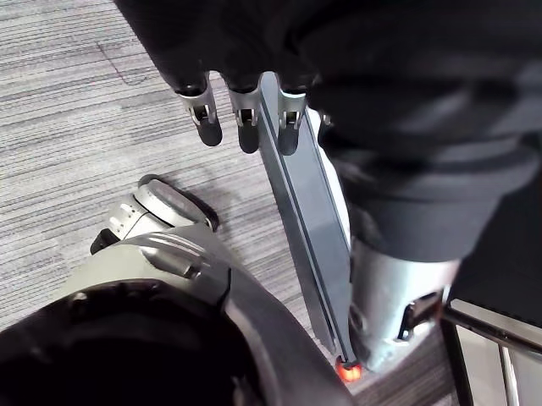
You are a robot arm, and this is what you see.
what is distance of the spot at pixel (x=418, y=138) to the camera
Give it in inches. Round it.
Answer:
2 in
How far is the spot at pixel (x=418, y=138) from the spot at pixel (x=346, y=280) (inches)? Round it.
Answer:
20 in
Need to know if the spot at pixel (x=314, y=204) is further from the camera than the spot at pixel (x=221, y=218). Answer yes or no.
Answer:
No
How far are the spot at pixel (x=314, y=204) and the spot at pixel (x=221, y=218) from each other (inches)? Round it.
Answer:
9 in
The spot at pixel (x=244, y=45) from the spot at pixel (x=158, y=161), distance (inches)? Round it.
Answer:
21 in
How far from the camera would you say the spot at pixel (x=148, y=124) is (inches)? Round it.
Answer:
22 in
Work out how far the spot at pixel (x=346, y=280) is from the camera's viewpoint. Give it in inches. Round it.
Answer:
21 in
In this picture, how far from the camera is the spot at pixel (x=244, y=45) (inches)? Round it.
Answer:
3 in
